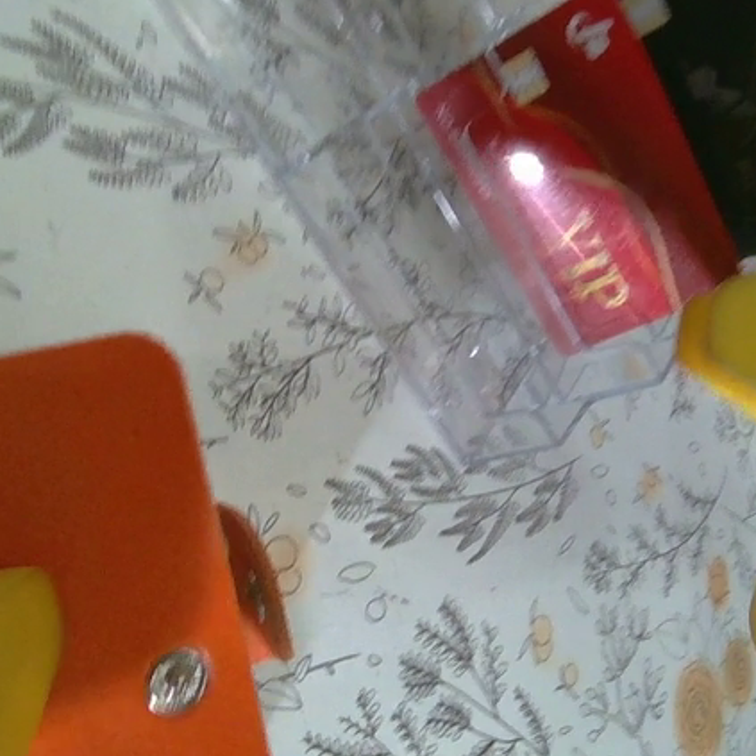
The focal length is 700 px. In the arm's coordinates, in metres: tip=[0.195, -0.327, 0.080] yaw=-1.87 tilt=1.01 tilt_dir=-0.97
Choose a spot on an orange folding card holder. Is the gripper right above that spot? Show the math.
Orange folding card holder: at (50, 460)
Going straight down, the gripper lands at: (229, 582)
Offset right in the picture ≈ -0.037 m
Offset up in the picture ≈ 0.019 m
Picture right, in the arm's axes = (cos(yaw), sin(yaw)) = (cos(-1.87), sin(-1.87)) = (-0.295, -0.956)
Picture up, in the arm's axes = (-sin(yaw), cos(yaw)) = (0.956, -0.295)
Move = offset right × picture right + offset up × picture up = -0.037 × (-0.295, -0.956) + 0.019 × (0.956, -0.295) = (0.029, 0.030) m
Goal = tip + move = (0.195, -0.327) + (0.029, 0.030) = (0.224, -0.297) m
Distance to move = √(0.029² + 0.030²) = 0.042 m
Lined up (within 0.02 m)? 0.042 ≥ 0.02, so no
